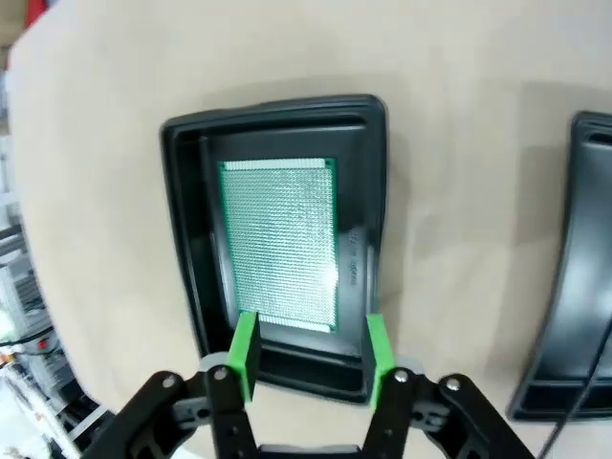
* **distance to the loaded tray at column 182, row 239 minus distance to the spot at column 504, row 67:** 8.1 cm.
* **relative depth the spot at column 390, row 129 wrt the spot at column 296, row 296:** -5.9 cm.
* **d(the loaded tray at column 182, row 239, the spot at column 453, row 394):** 19.0 cm.
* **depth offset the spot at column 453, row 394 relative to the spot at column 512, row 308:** -8.9 cm.
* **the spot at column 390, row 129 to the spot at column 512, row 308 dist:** 13.1 cm.
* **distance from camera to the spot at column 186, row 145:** 21.1 cm.
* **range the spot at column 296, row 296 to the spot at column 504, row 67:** 19.5 cm.
